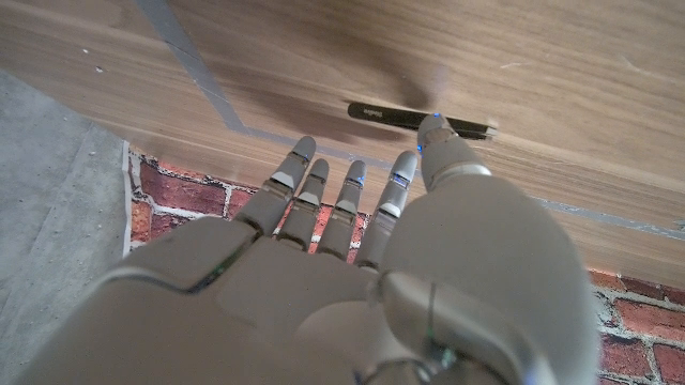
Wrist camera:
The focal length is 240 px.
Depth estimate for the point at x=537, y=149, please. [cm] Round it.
I'd say 16 centimeters.
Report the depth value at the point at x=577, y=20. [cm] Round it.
Somewhere near 8 centimeters.
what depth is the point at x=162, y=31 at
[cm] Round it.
The camera is 13 centimeters from the point at x=162, y=31.
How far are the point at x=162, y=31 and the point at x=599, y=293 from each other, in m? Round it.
Straight line: 0.76 meters.
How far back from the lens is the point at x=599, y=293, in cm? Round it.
48 centimeters or so.
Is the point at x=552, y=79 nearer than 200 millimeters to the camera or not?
Yep.
